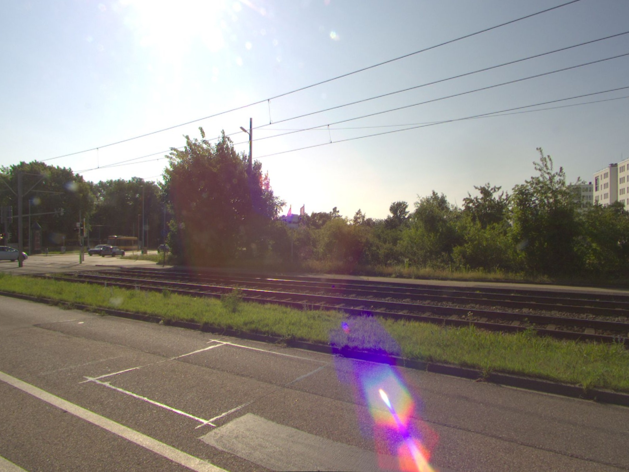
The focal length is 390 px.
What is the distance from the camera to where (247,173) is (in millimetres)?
31215

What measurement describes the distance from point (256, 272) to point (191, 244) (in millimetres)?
13099

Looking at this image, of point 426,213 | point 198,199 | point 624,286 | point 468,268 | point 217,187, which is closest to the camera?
point 624,286

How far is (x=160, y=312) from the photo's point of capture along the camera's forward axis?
8.31 metres

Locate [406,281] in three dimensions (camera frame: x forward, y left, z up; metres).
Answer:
(18.02, -4.27, -2.02)

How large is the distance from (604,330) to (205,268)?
22.9 metres

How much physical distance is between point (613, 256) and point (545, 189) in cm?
388

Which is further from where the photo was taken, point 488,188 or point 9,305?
point 488,188

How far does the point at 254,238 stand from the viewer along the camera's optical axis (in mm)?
29448

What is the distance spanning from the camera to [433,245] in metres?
23.7

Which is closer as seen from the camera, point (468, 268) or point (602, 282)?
point (602, 282)

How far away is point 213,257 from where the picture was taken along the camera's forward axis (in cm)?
3253

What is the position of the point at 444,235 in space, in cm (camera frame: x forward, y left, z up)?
(2327, -779, 4)

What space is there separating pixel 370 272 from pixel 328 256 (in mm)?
4063

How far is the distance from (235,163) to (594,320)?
25987 millimetres

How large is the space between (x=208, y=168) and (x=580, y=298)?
25.7 m

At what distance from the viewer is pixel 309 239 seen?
2861 centimetres

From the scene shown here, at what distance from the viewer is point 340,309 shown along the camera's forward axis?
9.76 metres

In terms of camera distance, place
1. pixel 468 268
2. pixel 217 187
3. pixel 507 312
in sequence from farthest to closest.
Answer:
1. pixel 217 187
2. pixel 468 268
3. pixel 507 312

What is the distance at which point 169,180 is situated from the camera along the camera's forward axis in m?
31.7

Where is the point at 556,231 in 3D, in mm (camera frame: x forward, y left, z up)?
(17798, -11046, 174)

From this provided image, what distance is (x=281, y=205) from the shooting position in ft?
98.9

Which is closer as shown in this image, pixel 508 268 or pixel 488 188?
pixel 508 268
